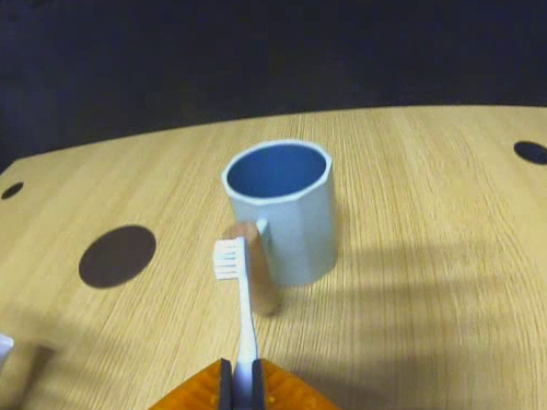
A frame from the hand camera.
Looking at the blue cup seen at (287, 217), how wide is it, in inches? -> 2.8
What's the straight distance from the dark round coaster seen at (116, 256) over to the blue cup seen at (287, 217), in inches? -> 8.3
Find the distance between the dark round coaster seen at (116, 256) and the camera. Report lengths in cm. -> 35.9
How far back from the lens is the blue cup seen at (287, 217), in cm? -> 23.3
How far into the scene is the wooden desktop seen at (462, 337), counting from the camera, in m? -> 0.195
